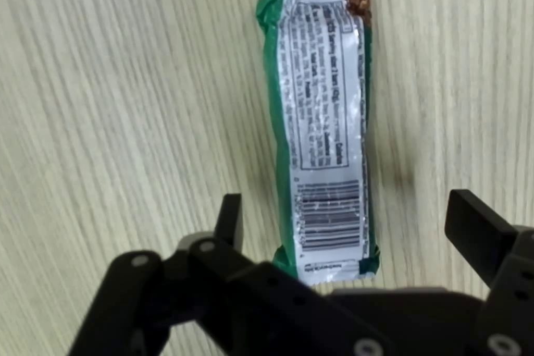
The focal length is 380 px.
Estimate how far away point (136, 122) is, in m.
0.170
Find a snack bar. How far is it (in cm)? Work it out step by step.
Position in the image: (324, 100)
Endpoints: (274, 133), (366, 130)
Size in the image = sqrt((366 - 274)^2 + (133 - 130)^2) = 92 px
Actual size: about 3.7 cm
Depth = focal length * actual size / size in the image = 380 * 3.7 / 92 = 15.3 cm
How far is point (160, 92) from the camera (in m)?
0.166
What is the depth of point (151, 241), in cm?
18.8
